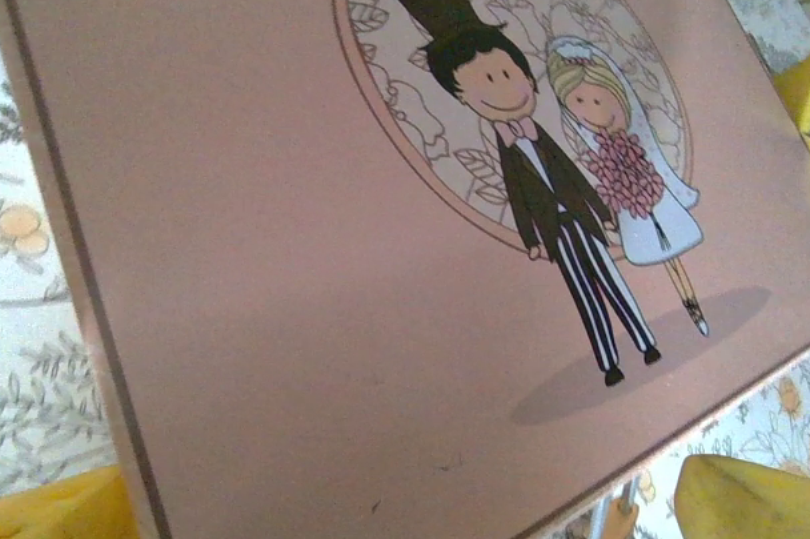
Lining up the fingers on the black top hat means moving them 0 inches to the right and 3 inches up.
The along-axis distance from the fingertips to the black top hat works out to 3 inches.
